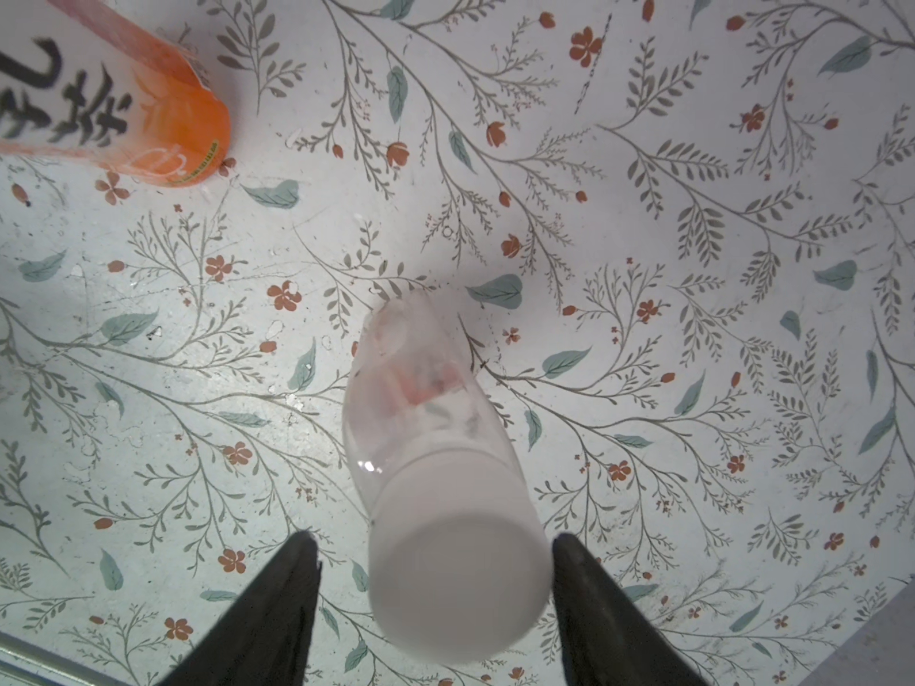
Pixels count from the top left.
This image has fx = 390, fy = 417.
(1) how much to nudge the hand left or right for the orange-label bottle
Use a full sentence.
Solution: The left/right gap between the gripper fingers and the orange-label bottle measures 3.7 in to the left.
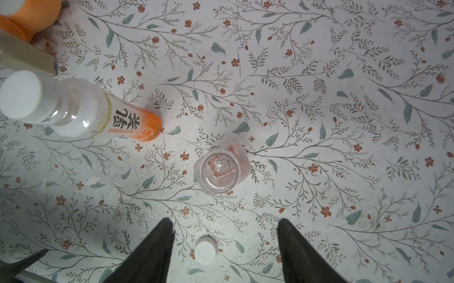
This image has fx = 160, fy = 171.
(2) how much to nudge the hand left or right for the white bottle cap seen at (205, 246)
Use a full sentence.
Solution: The left/right gap between the gripper fingers and the white bottle cap seen at (205, 246) measures 1.4 in to the left.
